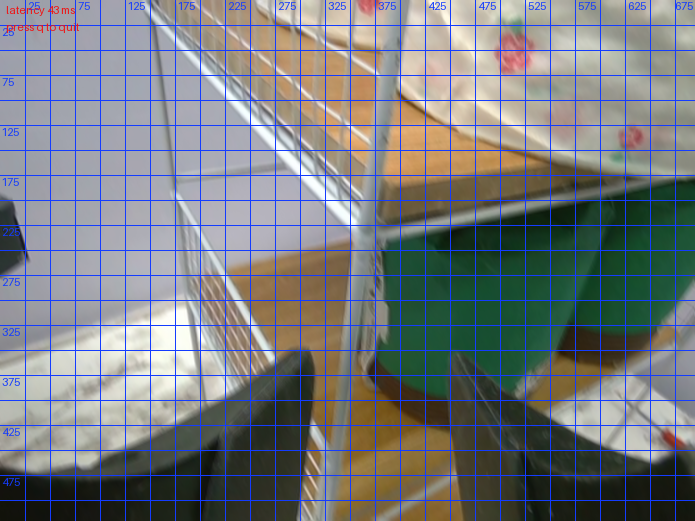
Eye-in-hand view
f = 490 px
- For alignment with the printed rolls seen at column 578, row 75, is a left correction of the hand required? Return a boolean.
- False
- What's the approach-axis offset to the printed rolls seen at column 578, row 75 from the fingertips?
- ~25 mm
